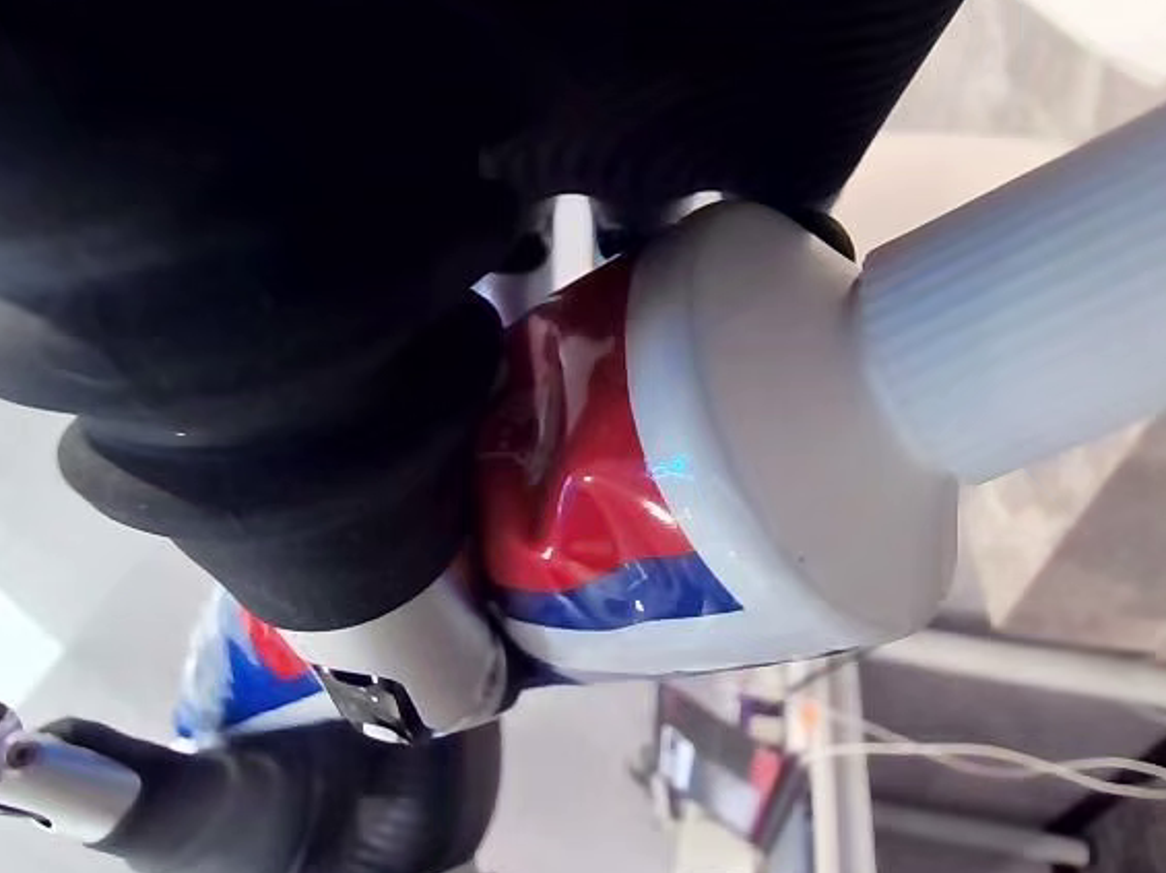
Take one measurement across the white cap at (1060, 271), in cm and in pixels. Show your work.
Actual size ≈ 2.7 cm
Edge pixels: (1015, 181), (1134, 419)
Apparent size = √((1134 − 1015)² + (419 − 181)²) = 266 px
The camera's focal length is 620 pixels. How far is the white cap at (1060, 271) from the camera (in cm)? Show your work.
Distance from the camera = focal length × actual size / apparent size = 620 × 2.7 / 266 = 6.3 cm
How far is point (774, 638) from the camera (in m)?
0.07
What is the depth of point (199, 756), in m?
0.17
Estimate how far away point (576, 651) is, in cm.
8.0
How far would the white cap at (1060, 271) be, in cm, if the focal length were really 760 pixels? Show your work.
Distance from the camera = focal length × actual size / apparent size = 760 × 2.7 / 266 = 7.7 cm
